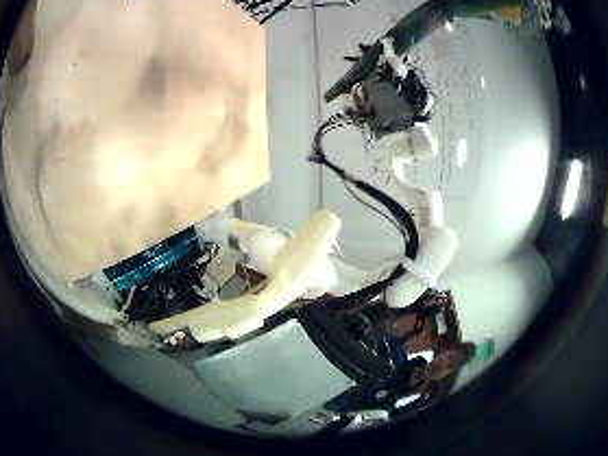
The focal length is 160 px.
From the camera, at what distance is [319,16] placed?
0.463 meters

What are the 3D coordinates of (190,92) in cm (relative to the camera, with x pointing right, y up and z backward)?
(-30.4, 30.3, -26.4)

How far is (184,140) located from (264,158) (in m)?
0.433

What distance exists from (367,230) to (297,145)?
0.840m

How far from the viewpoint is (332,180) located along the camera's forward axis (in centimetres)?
118.0

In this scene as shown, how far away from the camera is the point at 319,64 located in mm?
706

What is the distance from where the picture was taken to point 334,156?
1042 mm

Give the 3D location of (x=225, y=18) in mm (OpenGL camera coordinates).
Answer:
(-270, 614, -185)

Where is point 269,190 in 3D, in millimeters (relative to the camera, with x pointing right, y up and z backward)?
(-295, 300, -1394)

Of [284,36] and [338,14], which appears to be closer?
[338,14]

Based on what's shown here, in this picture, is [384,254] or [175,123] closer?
[175,123]

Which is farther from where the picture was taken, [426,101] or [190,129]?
[190,129]

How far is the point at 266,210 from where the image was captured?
1514 mm

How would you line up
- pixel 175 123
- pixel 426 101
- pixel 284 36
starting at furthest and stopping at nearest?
1. pixel 284 36
2. pixel 175 123
3. pixel 426 101

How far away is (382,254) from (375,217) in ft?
1.181

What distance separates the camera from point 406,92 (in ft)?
0.600

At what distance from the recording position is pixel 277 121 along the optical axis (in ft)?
3.379

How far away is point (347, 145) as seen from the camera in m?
0.972

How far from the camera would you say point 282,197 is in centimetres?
139.5

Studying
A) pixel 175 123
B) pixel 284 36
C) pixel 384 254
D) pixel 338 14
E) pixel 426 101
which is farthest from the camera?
pixel 384 254

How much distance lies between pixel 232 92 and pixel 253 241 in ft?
1.561

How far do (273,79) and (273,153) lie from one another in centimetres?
59.3

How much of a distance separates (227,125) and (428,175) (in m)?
1.155
